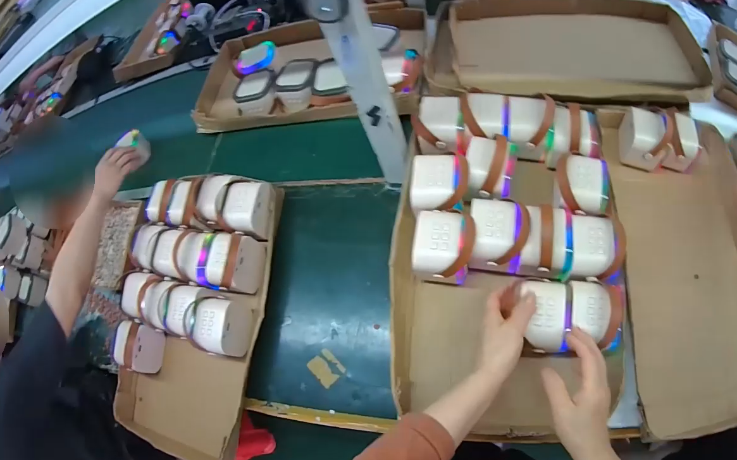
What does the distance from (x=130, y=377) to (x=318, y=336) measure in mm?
426

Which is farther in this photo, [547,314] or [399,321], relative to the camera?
[399,321]

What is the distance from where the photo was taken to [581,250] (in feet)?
1.479

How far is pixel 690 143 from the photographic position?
1.524 ft

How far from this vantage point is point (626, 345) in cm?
43.6

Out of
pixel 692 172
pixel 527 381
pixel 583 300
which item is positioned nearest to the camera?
pixel 583 300

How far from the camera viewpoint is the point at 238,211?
63.4 cm

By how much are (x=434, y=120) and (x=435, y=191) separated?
121 millimetres

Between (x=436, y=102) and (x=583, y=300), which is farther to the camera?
(x=436, y=102)

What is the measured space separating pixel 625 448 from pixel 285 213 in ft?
2.474

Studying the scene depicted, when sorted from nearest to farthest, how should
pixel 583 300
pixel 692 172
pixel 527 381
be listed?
pixel 583 300 → pixel 527 381 → pixel 692 172

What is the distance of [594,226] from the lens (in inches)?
17.99

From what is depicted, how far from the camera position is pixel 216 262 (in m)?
0.603

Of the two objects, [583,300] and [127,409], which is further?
[127,409]

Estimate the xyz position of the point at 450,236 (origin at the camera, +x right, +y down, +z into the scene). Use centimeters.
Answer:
(10.6, 0.8, 49.9)

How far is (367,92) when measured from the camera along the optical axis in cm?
47.0

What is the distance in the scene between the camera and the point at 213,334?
557 mm

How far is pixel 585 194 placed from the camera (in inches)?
18.62

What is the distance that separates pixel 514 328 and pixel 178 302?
530 mm

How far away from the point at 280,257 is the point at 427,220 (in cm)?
29.8

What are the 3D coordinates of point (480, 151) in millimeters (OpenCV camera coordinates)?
(156, -115, 532)

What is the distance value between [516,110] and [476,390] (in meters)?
0.419

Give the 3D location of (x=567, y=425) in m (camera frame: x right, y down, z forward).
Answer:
(0.197, 0.195, 0.316)
